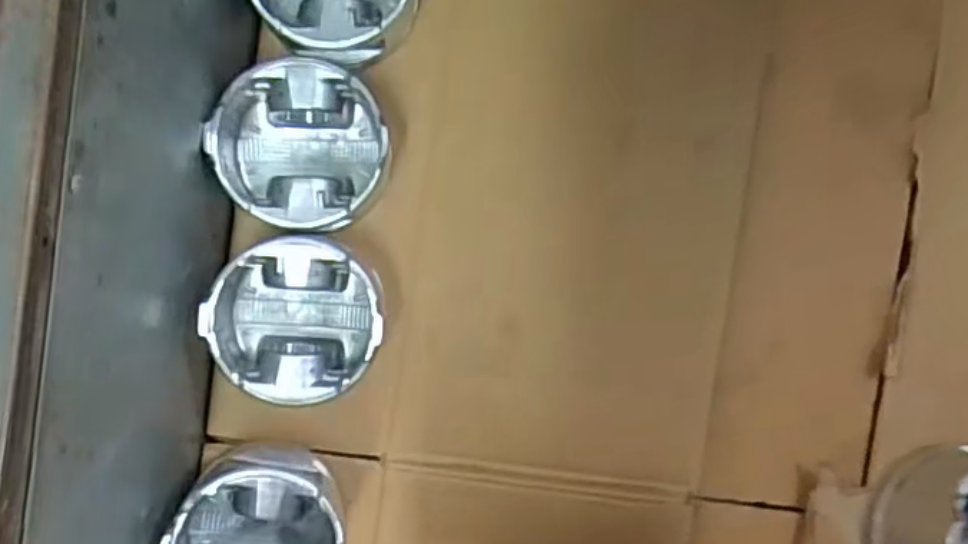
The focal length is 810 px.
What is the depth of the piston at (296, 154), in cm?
51.0
